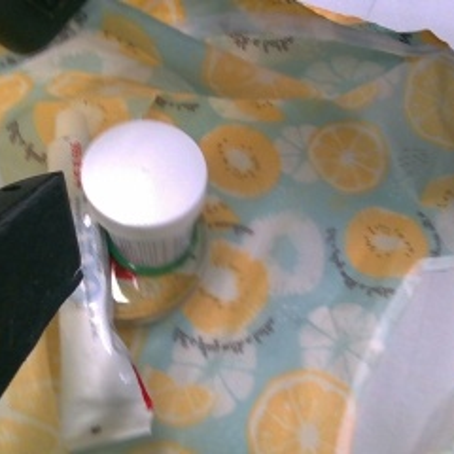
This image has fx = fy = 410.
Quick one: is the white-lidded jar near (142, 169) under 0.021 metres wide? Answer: no
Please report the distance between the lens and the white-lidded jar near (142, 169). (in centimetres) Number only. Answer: 13.4
